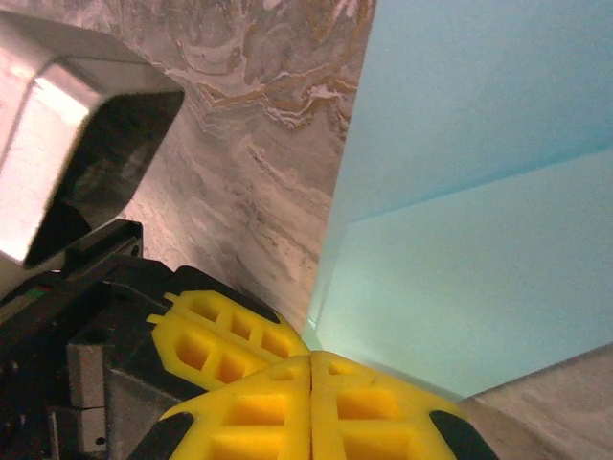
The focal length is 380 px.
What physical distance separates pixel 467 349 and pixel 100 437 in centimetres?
9.5

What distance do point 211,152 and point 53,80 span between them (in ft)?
0.294

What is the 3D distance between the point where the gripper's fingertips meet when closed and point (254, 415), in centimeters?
2.4

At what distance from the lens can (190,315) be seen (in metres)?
0.108

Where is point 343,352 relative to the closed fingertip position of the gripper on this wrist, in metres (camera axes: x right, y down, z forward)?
(0.010, 0.002, 0.021)

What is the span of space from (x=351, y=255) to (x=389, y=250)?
1.3cm

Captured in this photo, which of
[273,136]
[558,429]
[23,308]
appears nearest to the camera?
[558,429]

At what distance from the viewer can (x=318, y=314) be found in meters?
0.121

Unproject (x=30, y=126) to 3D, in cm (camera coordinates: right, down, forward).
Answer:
(-5.0, -1.9, 6.7)

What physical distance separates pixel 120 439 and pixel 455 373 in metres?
0.081

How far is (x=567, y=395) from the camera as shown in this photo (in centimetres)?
7.2

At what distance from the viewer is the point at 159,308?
106 mm

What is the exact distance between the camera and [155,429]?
0.060 meters

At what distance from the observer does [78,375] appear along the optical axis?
0.294 ft

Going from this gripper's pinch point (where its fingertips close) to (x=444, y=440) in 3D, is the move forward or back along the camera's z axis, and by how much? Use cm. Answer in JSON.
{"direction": "back", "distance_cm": 3.8}

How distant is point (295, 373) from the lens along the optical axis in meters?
0.080

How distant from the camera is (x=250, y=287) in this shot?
14.7 cm

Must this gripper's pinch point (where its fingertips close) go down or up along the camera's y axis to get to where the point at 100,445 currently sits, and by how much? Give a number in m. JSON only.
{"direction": "down", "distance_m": 0.020}

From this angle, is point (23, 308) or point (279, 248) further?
point (279, 248)

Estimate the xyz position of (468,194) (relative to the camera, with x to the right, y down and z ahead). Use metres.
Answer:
(0.034, -0.008, 0.080)

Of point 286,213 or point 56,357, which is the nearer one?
point 56,357

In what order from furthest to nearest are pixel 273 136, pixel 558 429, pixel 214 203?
pixel 214 203 → pixel 273 136 → pixel 558 429

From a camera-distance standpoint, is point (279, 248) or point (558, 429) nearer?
point (558, 429)

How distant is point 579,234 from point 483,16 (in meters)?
0.045

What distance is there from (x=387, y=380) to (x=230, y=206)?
0.096 metres

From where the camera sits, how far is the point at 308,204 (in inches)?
4.57

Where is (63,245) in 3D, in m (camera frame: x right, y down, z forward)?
(-0.060, 0.004, 0.091)
